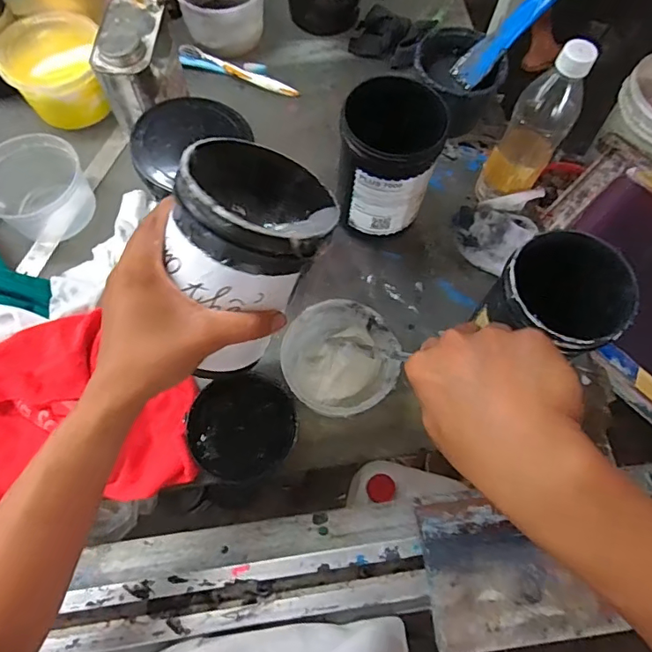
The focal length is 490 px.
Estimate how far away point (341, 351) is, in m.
0.483
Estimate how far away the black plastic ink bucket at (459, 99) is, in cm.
65.5
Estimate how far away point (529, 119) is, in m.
0.507
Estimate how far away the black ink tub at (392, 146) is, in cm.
54.2
